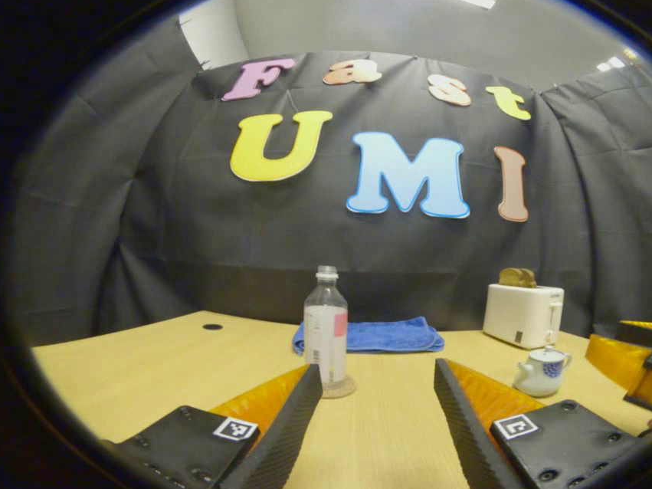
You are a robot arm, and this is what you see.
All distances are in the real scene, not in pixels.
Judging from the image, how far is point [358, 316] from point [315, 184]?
464 millimetres or so.

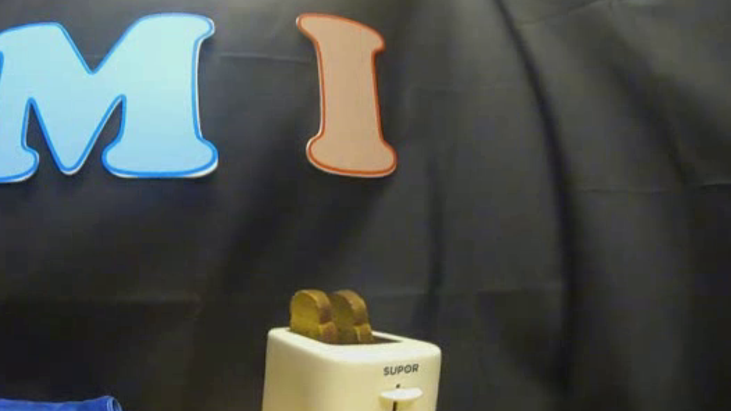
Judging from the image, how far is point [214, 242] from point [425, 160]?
360 millimetres or so.

